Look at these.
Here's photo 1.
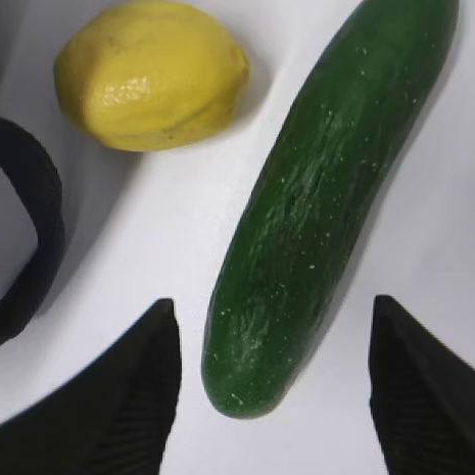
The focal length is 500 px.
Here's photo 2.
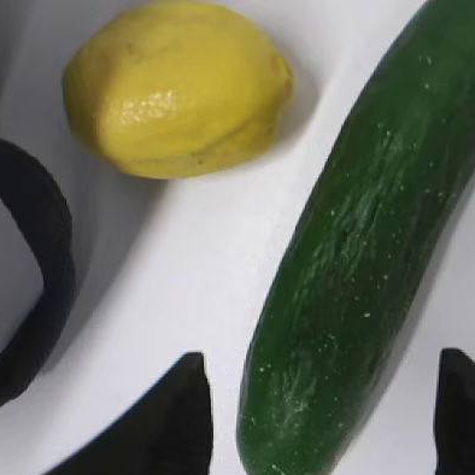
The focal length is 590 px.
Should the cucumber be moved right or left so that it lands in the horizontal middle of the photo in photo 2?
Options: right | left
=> left
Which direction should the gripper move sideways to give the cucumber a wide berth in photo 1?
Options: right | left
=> left
